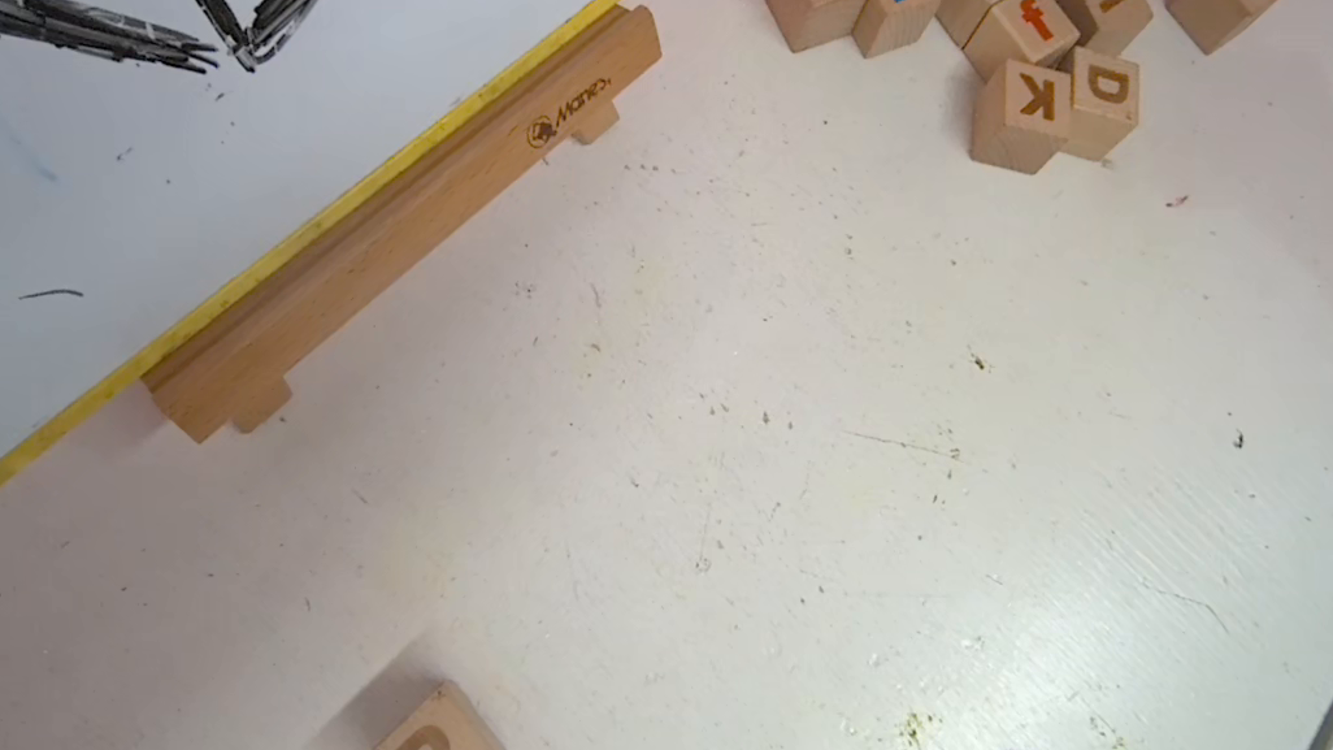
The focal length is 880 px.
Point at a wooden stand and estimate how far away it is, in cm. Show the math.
Pixel: (216, 382)
Opposite edges: (174, 421), (658, 42)
Size in pixels = √((658 − 174)² + (421 − 42)²) = 615 px
Actual size ≈ 18.6 cm
Depth = focal length × actual size ÷ size in pixels = 880 × 18.6 ÷ 615 = 26.6 cm
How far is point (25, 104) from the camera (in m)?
0.20
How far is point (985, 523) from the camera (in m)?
0.32
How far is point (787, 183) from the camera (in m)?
0.36
